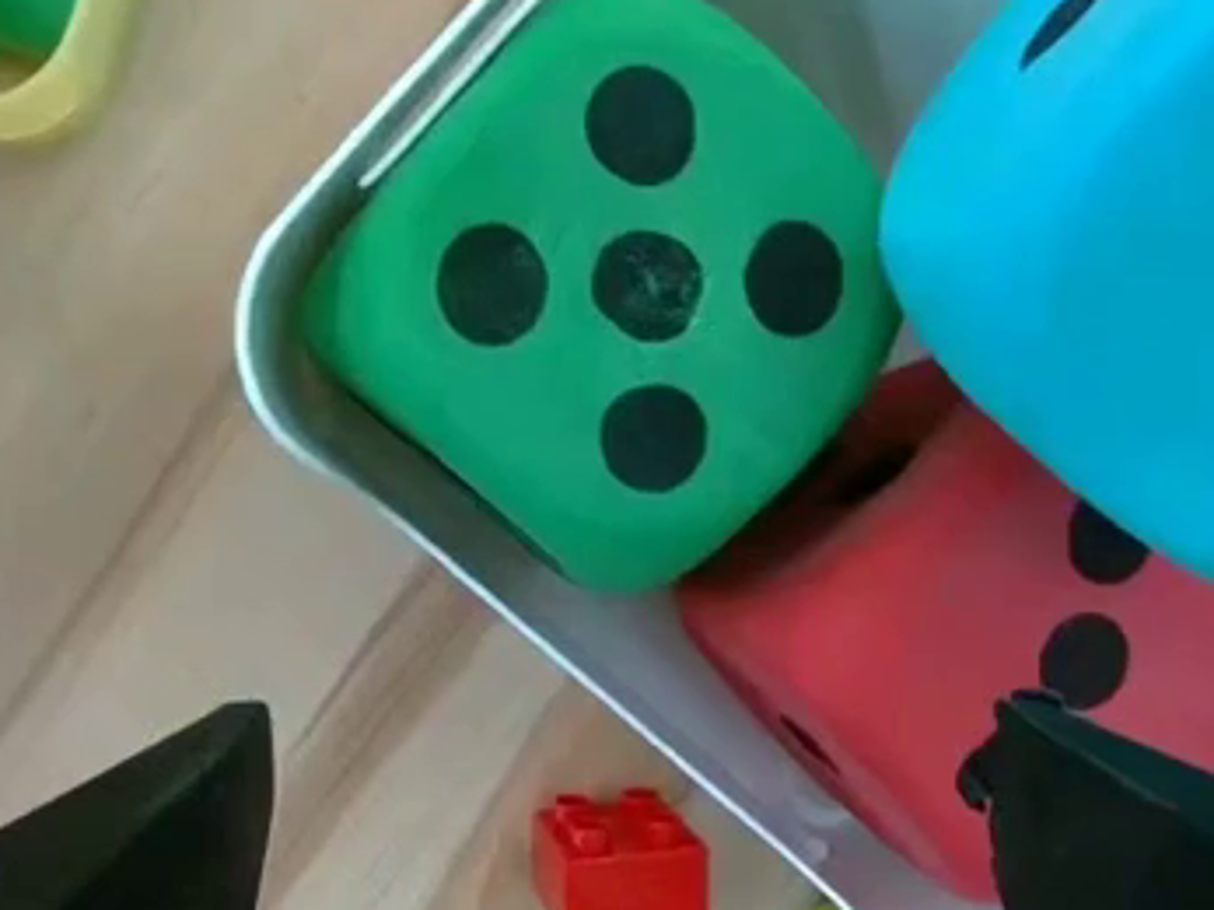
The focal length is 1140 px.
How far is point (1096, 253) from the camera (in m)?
0.126
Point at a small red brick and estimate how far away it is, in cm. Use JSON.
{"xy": [620, 866], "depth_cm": 23.8}
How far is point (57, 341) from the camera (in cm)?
23.2
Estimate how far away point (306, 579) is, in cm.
24.8
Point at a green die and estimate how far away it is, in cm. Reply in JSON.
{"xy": [613, 281], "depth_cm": 17.0}
